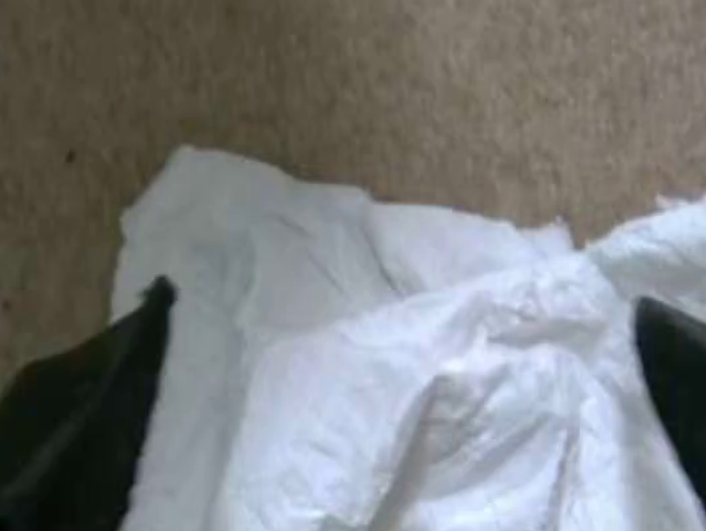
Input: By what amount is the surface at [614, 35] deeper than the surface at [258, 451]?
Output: 2 inches more distance.
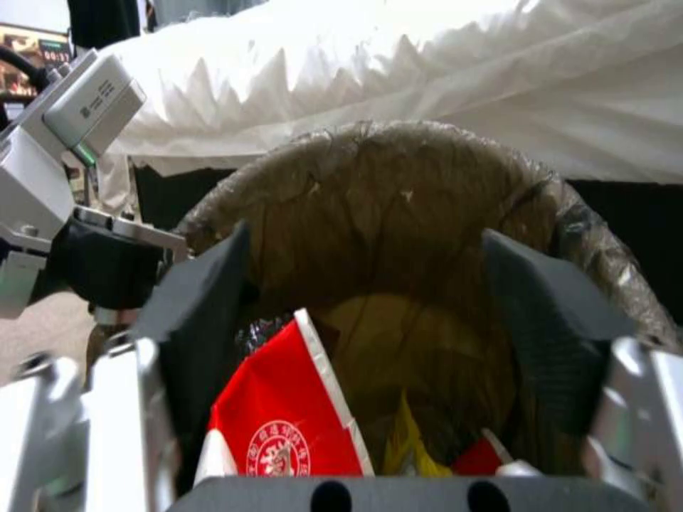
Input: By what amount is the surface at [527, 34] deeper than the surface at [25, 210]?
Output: 9 inches more distance.
